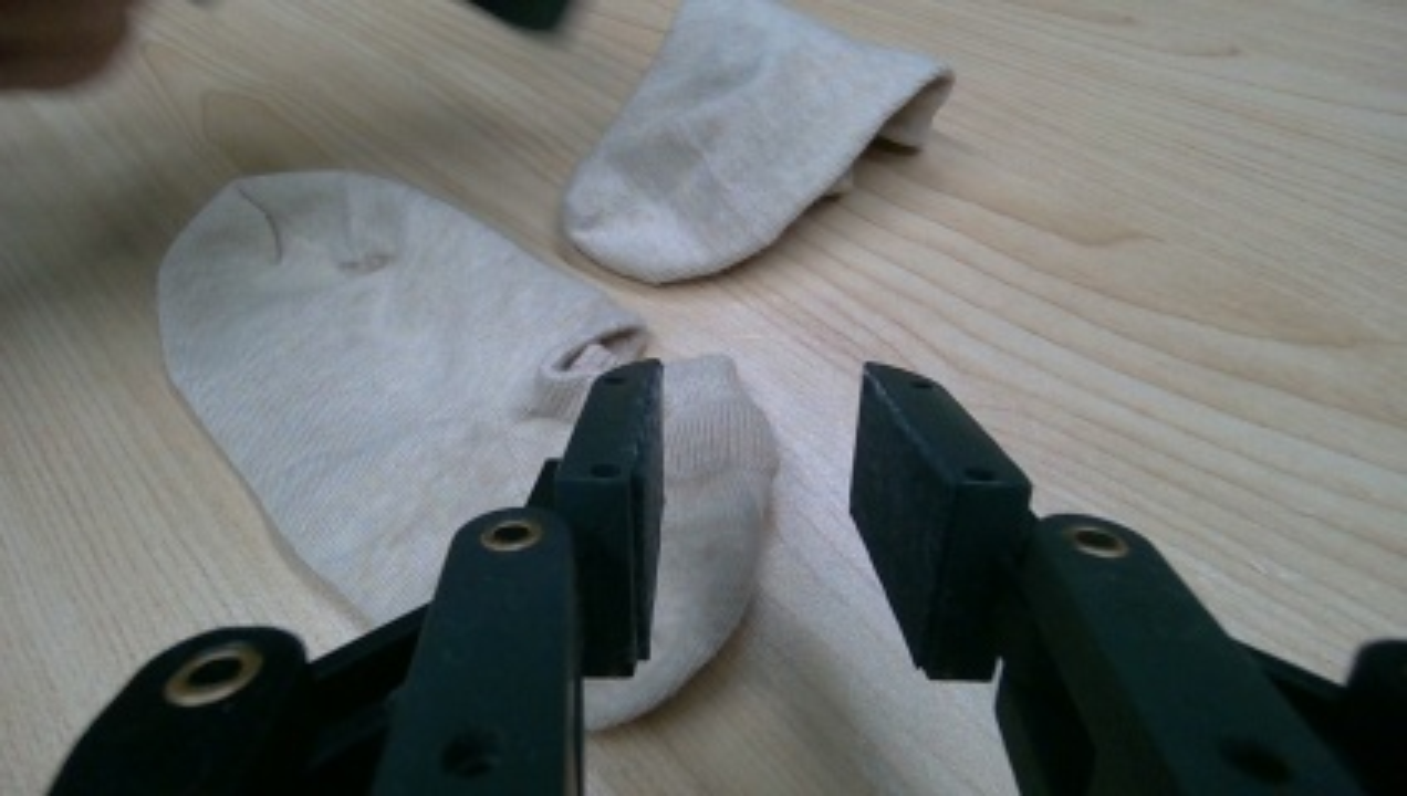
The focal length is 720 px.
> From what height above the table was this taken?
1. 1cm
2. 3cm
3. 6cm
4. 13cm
4. 13cm
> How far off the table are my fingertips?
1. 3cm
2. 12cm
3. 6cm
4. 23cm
1. 3cm
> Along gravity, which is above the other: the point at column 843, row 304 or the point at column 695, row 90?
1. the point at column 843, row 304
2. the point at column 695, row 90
2. the point at column 695, row 90
